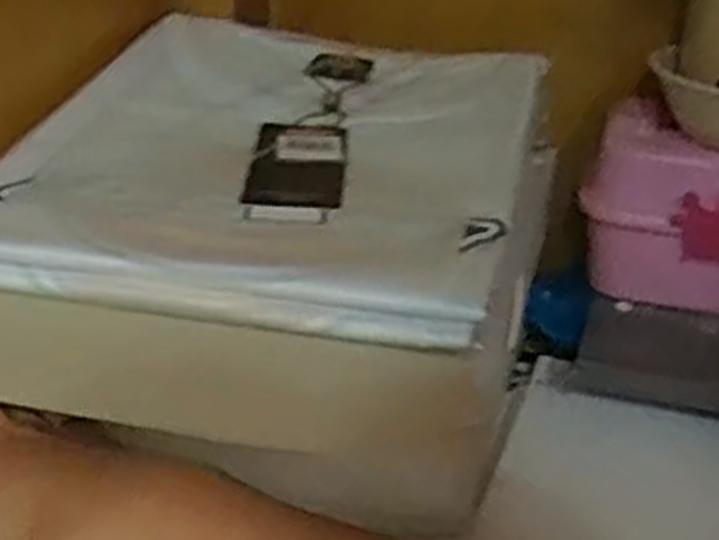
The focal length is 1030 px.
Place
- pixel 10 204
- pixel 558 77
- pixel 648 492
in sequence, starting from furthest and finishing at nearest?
1. pixel 558 77
2. pixel 648 492
3. pixel 10 204

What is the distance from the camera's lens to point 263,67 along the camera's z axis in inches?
25.87

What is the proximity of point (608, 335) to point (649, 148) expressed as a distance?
11.8 centimetres

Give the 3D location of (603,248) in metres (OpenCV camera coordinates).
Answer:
(0.158, -0.014, 0.668)

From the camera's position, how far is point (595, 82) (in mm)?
813

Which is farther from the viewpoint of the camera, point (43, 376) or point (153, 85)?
point (153, 85)

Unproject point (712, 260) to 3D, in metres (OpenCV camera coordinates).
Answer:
(0.221, -0.006, 0.646)

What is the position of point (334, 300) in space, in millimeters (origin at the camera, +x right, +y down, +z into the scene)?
(-11, 13, 432)

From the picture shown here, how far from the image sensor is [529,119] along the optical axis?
622mm

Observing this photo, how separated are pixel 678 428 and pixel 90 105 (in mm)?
387

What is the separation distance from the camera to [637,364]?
0.619 meters

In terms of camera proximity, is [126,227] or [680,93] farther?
[680,93]

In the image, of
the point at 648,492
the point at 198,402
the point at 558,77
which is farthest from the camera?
the point at 558,77

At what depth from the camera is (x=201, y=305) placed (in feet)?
1.428

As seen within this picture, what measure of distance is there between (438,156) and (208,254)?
14.9 centimetres

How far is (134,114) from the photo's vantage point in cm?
57.6

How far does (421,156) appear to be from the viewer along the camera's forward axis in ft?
1.768

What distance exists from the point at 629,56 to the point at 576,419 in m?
0.287

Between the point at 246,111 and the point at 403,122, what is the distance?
94mm

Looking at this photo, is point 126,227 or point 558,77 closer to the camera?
point 126,227

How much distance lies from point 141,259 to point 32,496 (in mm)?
126

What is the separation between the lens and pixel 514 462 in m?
0.582

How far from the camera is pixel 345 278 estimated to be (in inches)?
17.35
